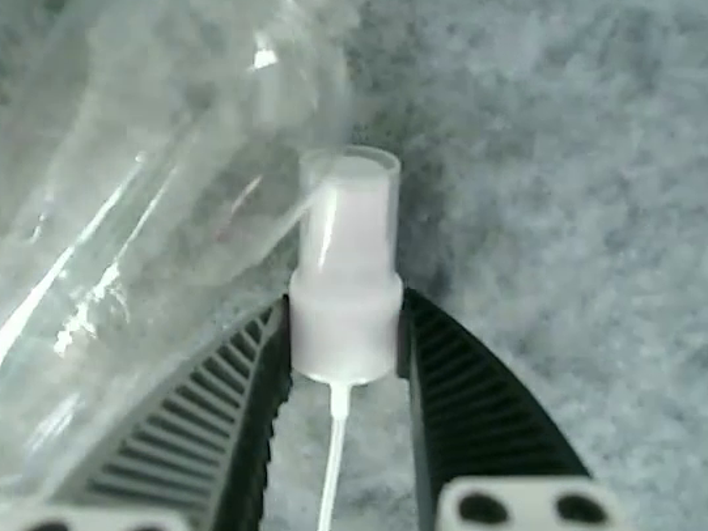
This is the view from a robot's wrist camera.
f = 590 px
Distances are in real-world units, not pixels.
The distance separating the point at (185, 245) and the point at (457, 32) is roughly 0.07 m.
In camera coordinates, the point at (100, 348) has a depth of 0.14 m.
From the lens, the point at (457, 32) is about 0.11 m away.
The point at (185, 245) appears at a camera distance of 0.13 m.
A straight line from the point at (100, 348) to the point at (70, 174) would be 0.04 m long.
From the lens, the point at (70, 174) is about 0.12 m away.
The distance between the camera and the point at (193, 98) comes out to 0.12 m.
